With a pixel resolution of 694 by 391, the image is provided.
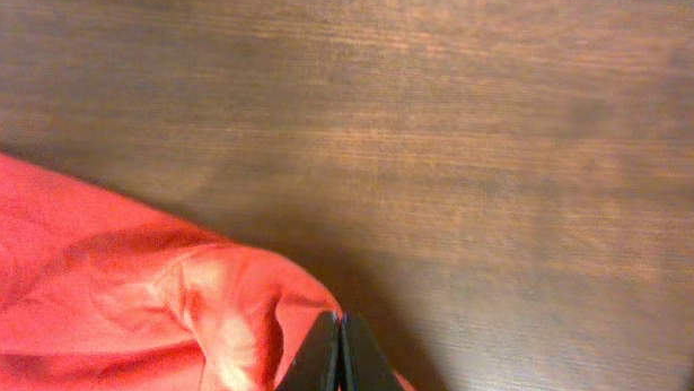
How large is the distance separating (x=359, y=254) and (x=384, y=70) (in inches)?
4.01

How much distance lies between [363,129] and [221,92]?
86 mm

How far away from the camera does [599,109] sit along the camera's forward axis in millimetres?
192

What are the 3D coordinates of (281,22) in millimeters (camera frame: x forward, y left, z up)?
(210, 38, 100)

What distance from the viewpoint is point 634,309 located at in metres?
0.182

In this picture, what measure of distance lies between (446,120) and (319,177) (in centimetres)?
7.5

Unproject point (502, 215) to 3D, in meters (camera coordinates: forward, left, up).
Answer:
(0.191, -0.081, -0.010)

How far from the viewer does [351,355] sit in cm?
6.9

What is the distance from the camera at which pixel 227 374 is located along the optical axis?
0.577 ft

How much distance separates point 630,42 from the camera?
193mm

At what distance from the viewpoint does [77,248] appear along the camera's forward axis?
0.197m

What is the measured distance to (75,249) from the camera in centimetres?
19.7

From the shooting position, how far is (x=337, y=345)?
7.5 centimetres

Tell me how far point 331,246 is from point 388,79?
0.097m

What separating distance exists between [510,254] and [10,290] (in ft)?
0.896

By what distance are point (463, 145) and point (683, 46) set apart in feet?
0.398

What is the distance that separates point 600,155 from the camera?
7.47 inches

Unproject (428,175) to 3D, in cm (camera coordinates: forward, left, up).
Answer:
(19.6, -4.3, 1.1)
